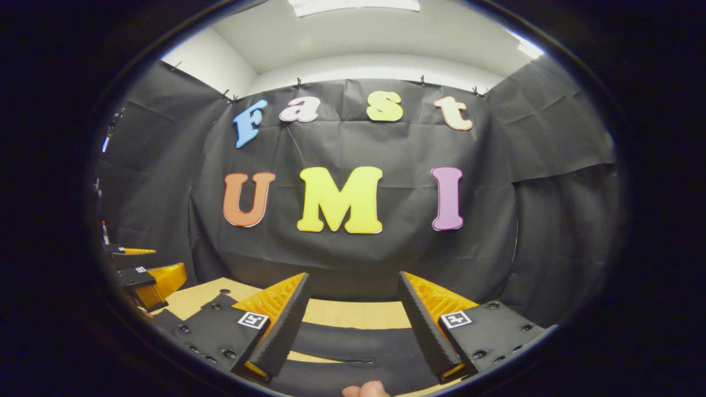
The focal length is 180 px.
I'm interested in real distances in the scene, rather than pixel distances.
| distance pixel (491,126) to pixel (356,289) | 1240 millimeters |
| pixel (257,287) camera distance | 690 millimeters |
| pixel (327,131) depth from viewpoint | 803 millimeters |
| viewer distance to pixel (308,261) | 693 millimeters |
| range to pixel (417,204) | 697 millimeters |
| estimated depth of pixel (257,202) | 730 millimeters |
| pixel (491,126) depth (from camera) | 715 millimeters |
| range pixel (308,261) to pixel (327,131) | 697 millimeters |
